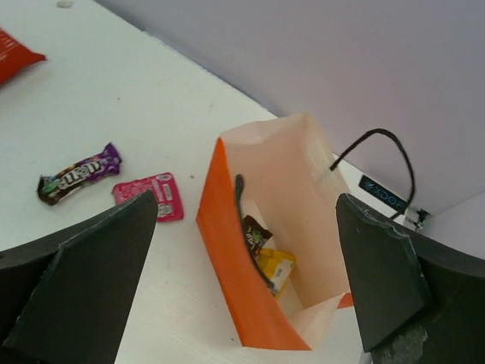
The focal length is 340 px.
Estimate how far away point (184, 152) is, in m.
0.61
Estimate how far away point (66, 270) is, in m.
0.08
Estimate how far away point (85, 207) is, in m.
0.52
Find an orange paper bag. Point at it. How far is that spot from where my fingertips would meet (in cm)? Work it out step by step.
Where the fingertips would meet: pixel (246, 200), depth ≈ 14.9 cm
Orange paper bag: pixel (281, 156), depth ≈ 42.0 cm
Ahead = object depth − fingertip depth = 42.0 − 14.9 = 27.1 cm
Right of the fingertips ≈ 3.3 cm
Down from the fingertips ≈ -2.6 cm
Straight-line distance = √(ahead² + right² + down²) = √(27.1² + 3.3² + (-2.6)²) = 27.4 cm
